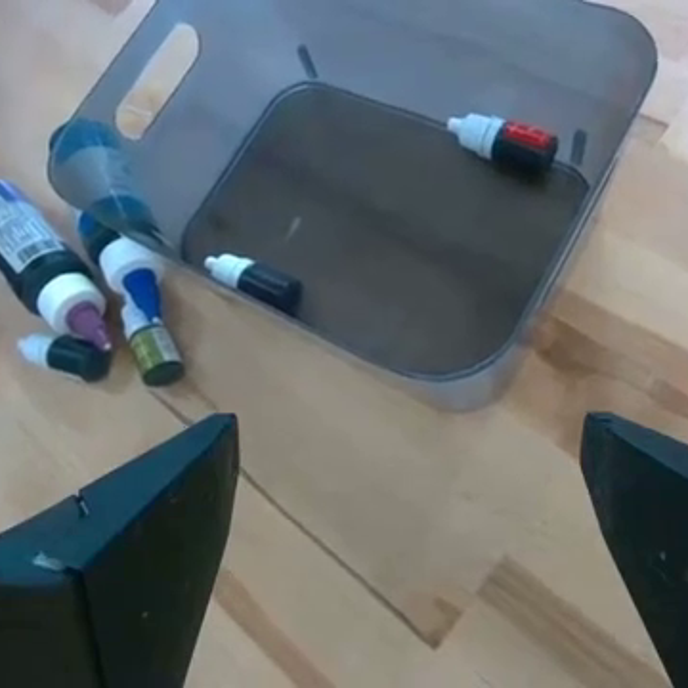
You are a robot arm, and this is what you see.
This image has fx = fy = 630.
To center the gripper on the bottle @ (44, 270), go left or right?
For alignment with the bottle @ (44, 270), the direction of travel is left.
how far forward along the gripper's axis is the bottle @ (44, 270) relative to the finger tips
The remaining forward travel before the fingers are even with the bottle @ (44, 270) is 0.188m.
